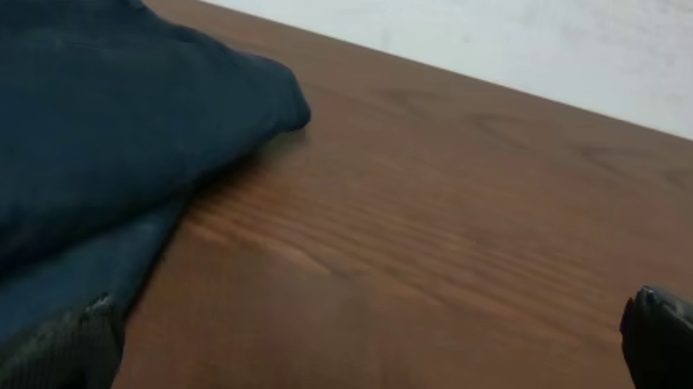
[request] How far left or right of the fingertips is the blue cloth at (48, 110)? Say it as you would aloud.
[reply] fifteen centimetres left
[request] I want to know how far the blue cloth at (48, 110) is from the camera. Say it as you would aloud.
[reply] twenty-four centimetres
